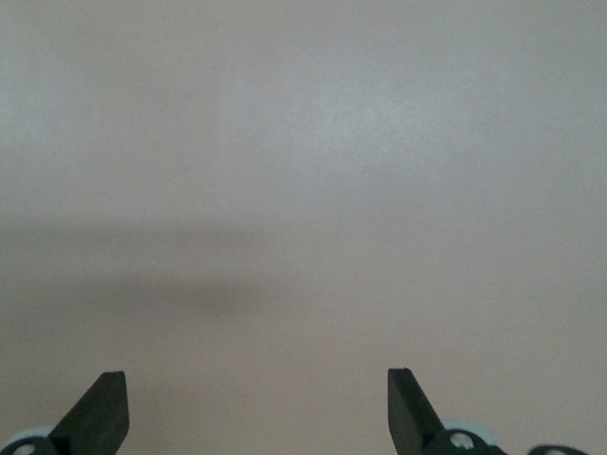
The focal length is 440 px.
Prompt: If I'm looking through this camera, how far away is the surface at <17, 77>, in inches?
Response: The depth is 22.2 inches.

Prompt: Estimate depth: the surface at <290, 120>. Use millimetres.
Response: Around 582 millimetres.

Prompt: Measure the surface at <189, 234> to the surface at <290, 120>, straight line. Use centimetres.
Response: My estimate is 20.6 centimetres.

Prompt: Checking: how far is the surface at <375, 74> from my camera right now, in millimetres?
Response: The surface at <375, 74> sits about 577 millimetres away.

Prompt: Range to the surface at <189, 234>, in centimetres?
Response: The surface at <189, 234> sits about 60.0 centimetres away.

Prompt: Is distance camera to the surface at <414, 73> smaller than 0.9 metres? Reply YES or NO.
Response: YES.

